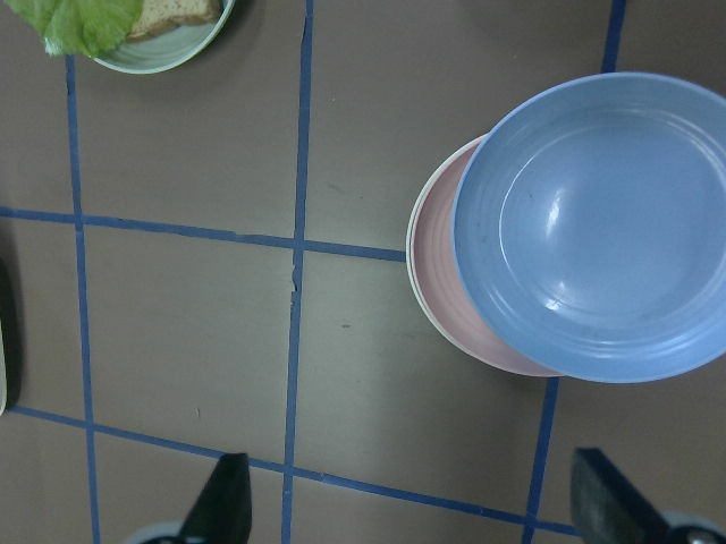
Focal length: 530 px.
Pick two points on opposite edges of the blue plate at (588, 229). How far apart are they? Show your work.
Physical span ≈ 19.9 cm
Opposite edges: (589, 77), (589, 379)
Span in pixels = 379 - 77 = 302 px
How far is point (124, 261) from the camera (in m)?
0.541
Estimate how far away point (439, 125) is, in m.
0.438
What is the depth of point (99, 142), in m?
0.520
